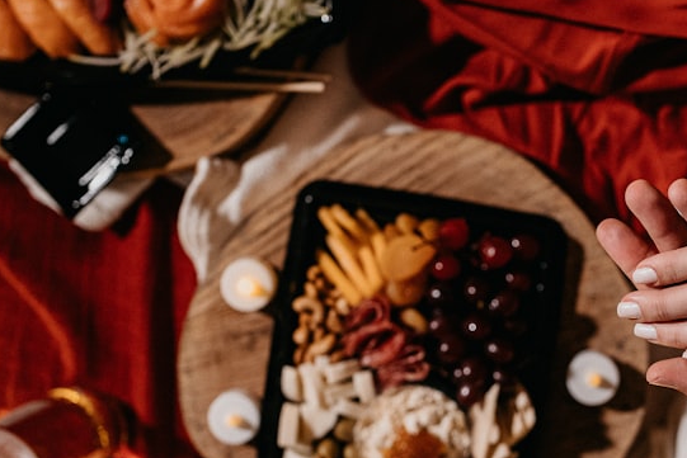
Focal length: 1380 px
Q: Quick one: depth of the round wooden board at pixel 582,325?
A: 36.5 in from the camera.
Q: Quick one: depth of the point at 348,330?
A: 35.8 in from the camera.
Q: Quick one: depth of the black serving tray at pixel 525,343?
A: 35.8 in from the camera.
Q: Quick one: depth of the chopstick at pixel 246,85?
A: 37.5 in from the camera.
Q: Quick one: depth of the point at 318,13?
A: 36.2 in from the camera.
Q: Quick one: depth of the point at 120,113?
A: 37.6 in from the camera.
